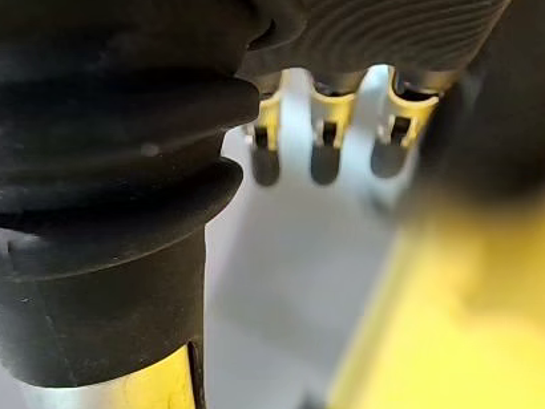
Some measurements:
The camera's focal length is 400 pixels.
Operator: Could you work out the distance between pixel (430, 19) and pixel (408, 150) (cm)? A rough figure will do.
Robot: About 6 centimeters.
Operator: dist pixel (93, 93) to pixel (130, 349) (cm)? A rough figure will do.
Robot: About 4 centimeters.
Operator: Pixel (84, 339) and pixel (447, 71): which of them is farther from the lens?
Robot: Pixel (447, 71).
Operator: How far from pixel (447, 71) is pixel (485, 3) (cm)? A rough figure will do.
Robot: About 2 centimeters.
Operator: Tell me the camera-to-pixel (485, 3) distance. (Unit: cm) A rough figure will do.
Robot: About 8 centimeters.
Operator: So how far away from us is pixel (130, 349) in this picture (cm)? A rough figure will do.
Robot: About 7 centimeters.
